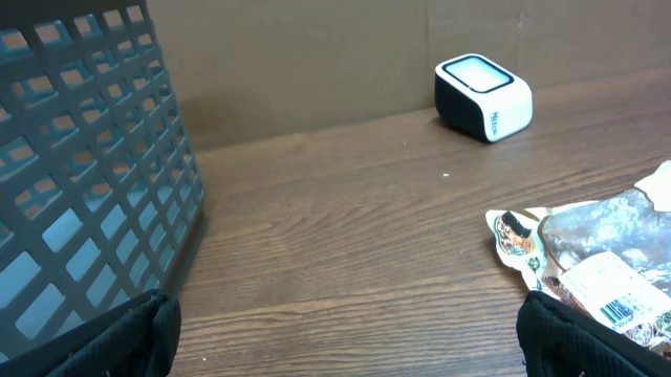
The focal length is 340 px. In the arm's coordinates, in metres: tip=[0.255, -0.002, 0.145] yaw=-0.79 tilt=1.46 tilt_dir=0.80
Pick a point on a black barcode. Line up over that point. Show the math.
Black barcode: pixel (619, 310)
Going straight down, the gripper lands: below the image
Gap right in the image ≈ 0.159 m
Gap up in the image ≈ 0.077 m
Image right, in the arm's axes = (cos(yaw), sin(yaw)) = (cos(-0.79), sin(-0.79)) = (0.704, -0.710)
Image up, in the arm's axes = (-sin(yaw), cos(yaw)) = (0.710, 0.704)
Move = gap right · image right + gap up · image up = 0.159 · (0.704, -0.710) + 0.077 · (0.710, 0.704) = (0.167, -0.059) m
Goal = tip + move = (0.255, -0.002) + (0.167, -0.059) = (0.422, -0.061) m
Length of the move = √(0.167² + (-0.059)²) = 0.177 m
Already lined up (within 0.02 m)? 0.177 ≥ 0.02, so no
